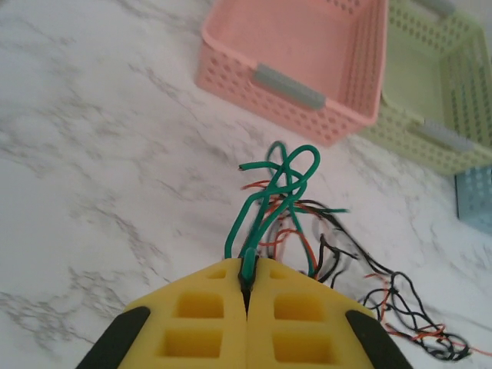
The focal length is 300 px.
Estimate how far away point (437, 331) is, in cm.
35.5
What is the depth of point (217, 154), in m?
0.342
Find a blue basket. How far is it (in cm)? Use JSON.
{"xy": [473, 184], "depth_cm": 43.0}
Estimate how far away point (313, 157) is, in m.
0.386
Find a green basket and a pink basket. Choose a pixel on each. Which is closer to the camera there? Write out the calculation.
Green basket: pixel (440, 100), depth ≈ 52.7 cm
Pink basket: pixel (297, 61), depth ≈ 43.6 cm
Comparison: 43.6 < 52.7
Closer to the camera: pink basket
